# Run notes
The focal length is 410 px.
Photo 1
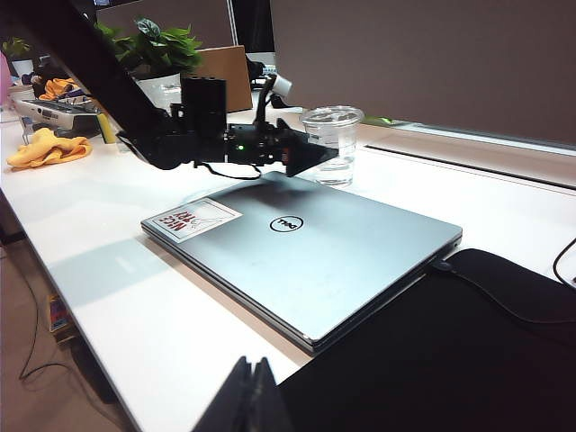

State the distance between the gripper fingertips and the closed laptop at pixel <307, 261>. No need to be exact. The separation between the fingertips and the closed laptop at pixel <307, 261> measures 31 cm.
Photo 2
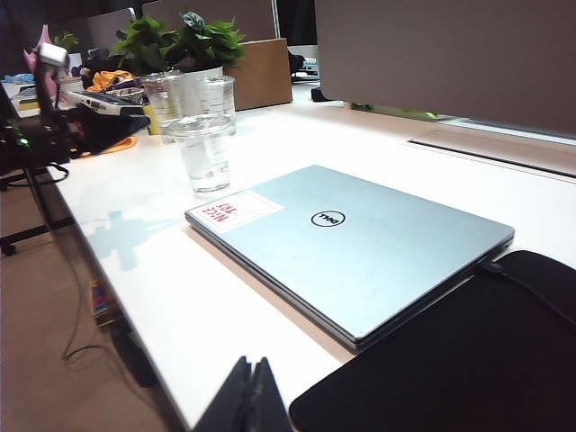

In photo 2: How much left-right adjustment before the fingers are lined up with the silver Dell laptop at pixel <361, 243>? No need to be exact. The lateral move that lines the hand up with the silver Dell laptop at pixel <361, 243> is 7 cm to the right.
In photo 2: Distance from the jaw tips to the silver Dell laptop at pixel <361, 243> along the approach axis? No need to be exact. The silver Dell laptop at pixel <361, 243> lies ahead of the gripper tips, along the gripper axis, by 28 cm.
